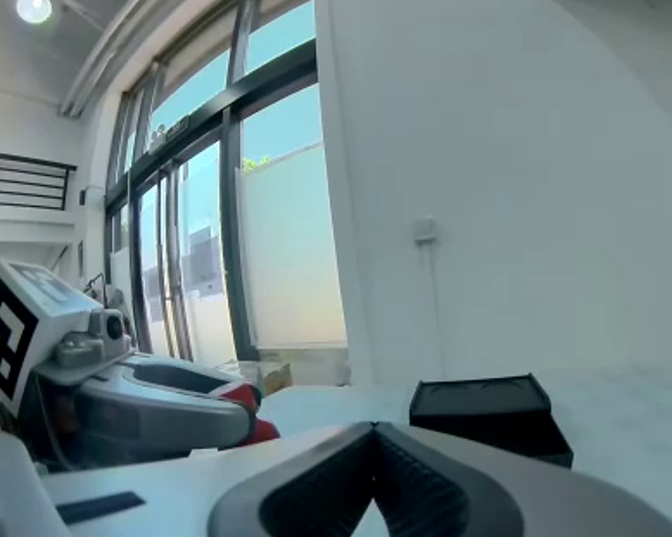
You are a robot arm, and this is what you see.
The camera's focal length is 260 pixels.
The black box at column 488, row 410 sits 1.1 feet from the camera.
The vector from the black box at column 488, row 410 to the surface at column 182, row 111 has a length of 10.5 feet.
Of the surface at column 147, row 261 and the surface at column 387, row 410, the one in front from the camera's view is the surface at column 387, row 410.
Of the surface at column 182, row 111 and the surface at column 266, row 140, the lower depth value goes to the surface at column 266, row 140.
